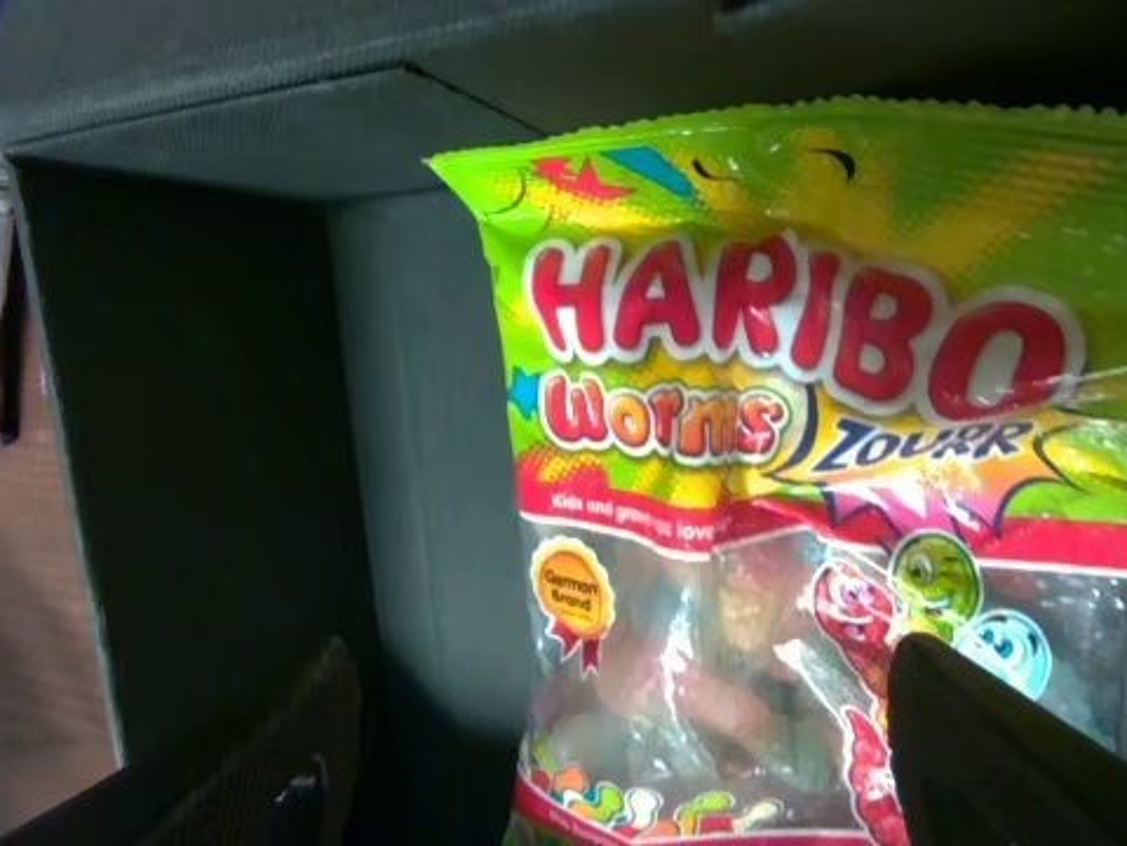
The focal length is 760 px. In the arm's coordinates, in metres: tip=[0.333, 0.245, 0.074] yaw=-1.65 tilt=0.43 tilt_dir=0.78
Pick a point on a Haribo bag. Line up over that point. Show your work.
Haribo bag: pixel (883, 318)
Going straight down, the gripper lands at: (715, 550)
Gap right in the image ≈ 0.029 m
Gap up in the image ≈ 0.045 m
Image right, in the arm's axes = (cos(yaw), sin(yaw)) = (cos(-1.65), sin(-1.65)) = (-0.079, -0.997)
Image up, in the arm's axes = (-sin(yaw), cos(yaw)) = (0.997, -0.079)
Move = gap right * image right + gap up * image up = 0.029 * (-0.079, -0.997) + 0.045 * (0.997, -0.079) = (0.043, -0.032) m
Goal = tip + move = (0.333, 0.245) + (0.043, -0.032) = (0.376, 0.213) m
Distance to move = sqrt(0.043^2 + (-0.032)^2) = 0.054 m
Already lined up (within 0.02 m)? 0.054 >= 0.02, so no
